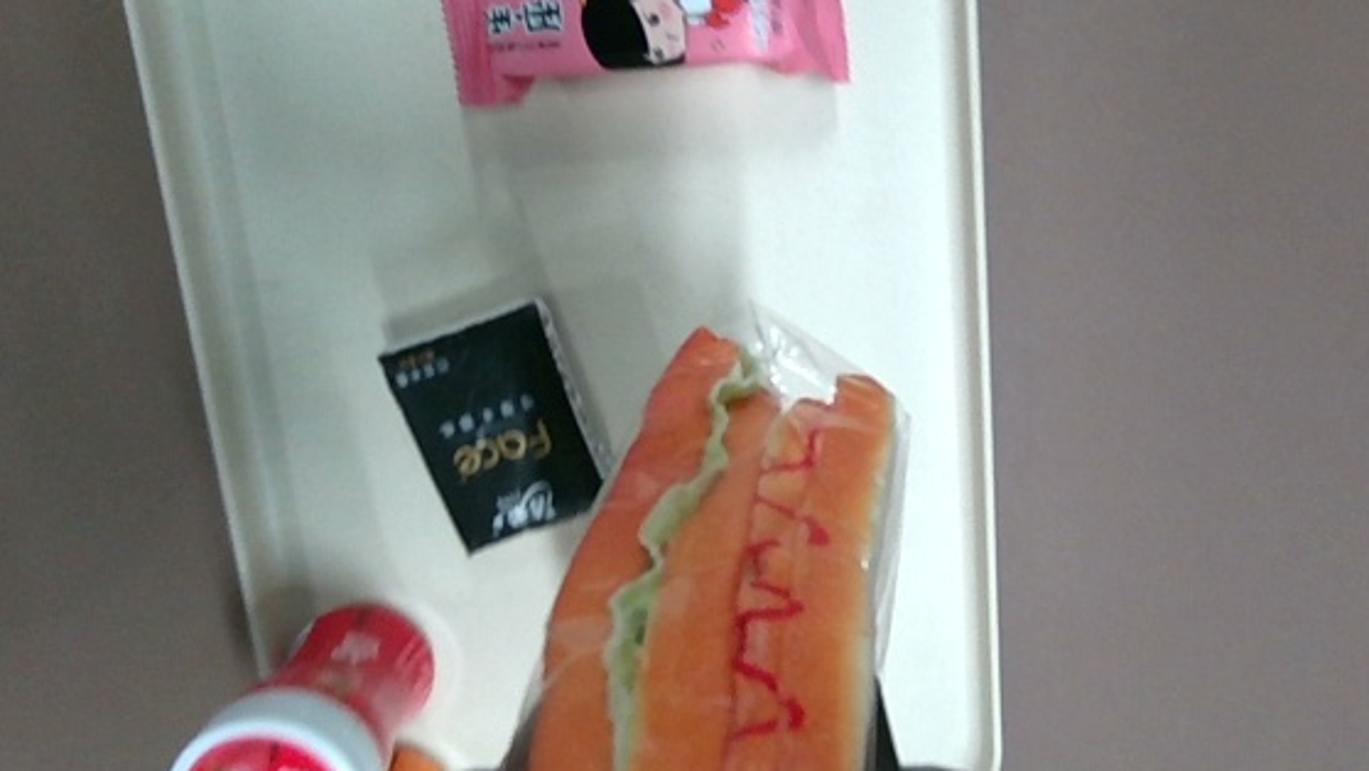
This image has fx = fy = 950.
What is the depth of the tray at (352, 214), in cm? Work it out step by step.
Real span ≈ 27.0 cm
Edge pixels: (185, 300), (982, 279)
Span in pixels = √((982 − 185)² + (300 − 279)²) = 797 px
Distance = focal length × real span ÷ span in pixels = 950 × 27.0 ÷ 797 = 32.2 cm
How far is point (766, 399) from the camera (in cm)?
19.8
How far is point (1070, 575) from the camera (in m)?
0.361
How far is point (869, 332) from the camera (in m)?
0.334
